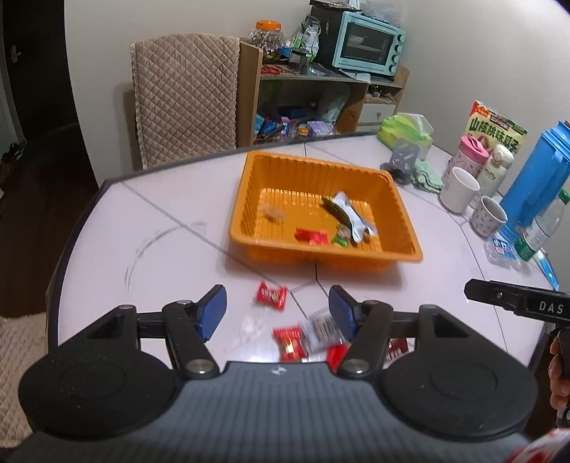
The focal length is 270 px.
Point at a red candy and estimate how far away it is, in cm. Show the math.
Position in the image: (274, 298)
Opposite edges: (257, 291), (285, 299)
Size in the image = sqrt((285 - 257)^2 + (299 - 291)^2) = 29 px
Actual size: about 3.9 cm
Depth = focal length * actual size / size in the image = 270 * 3.9 / 29 = 36.3 cm
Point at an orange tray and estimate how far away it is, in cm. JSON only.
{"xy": [291, 183], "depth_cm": 49.6}
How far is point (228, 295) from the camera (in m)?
0.35
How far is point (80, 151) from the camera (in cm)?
179.7
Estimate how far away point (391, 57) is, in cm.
113.6
